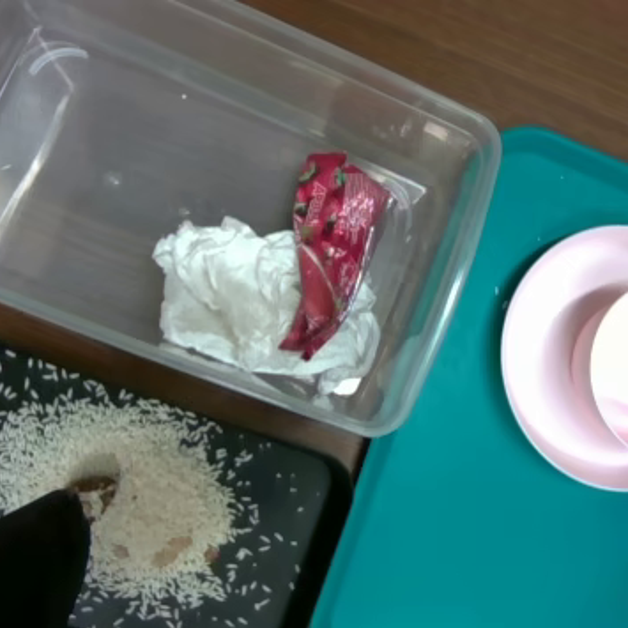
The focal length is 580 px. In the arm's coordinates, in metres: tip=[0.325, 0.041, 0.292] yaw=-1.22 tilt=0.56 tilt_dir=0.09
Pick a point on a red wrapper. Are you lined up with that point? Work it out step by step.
Red wrapper: pixel (340, 197)
Spot straight below the gripper: (296, 415)
Error right in the picture ≈ 0.026 m
Error up in the picture ≈ 0.132 m
Picture right, in the arm's axes = (cos(yaw), sin(yaw)) = (cos(-1.22), sin(-1.22)) = (0.344, -0.939)
Picture up, in the arm's axes = (-sin(yaw), cos(yaw)) = (0.939, 0.344)
Move = error right × picture right + error up × picture up = 0.026 × (0.344, -0.939) + 0.132 × (0.939, 0.344) = (0.133, 0.021) m
Target = tip + move = (0.325, 0.041) + (0.133, 0.021) = (0.458, 0.062) m
Distance to move = √(0.133² + 0.021²) = 0.135 m
Lined up (within 0.02 m)? 0.135 ≥ 0.02, so no
